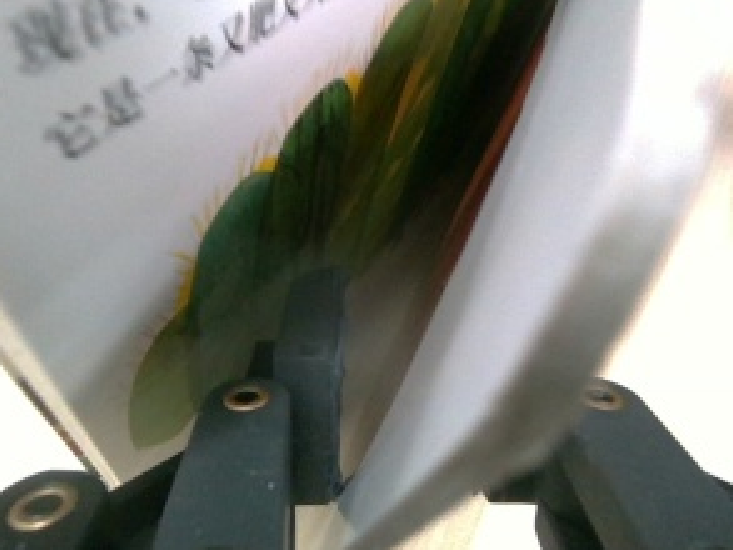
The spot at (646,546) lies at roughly 50 mm from the camera.
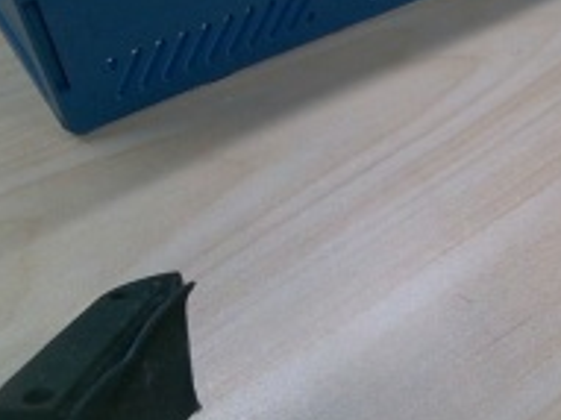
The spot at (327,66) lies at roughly 194 mm from the camera.
